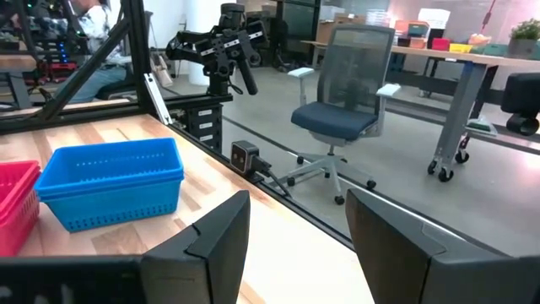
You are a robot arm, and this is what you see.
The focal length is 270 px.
For the TCP to aim directly at the red basket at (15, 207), the required in-plane correction is 27.4 cm to the left and 8.9 cm down.
The approach-axis offset between the TCP and the red basket is 14.5 cm.
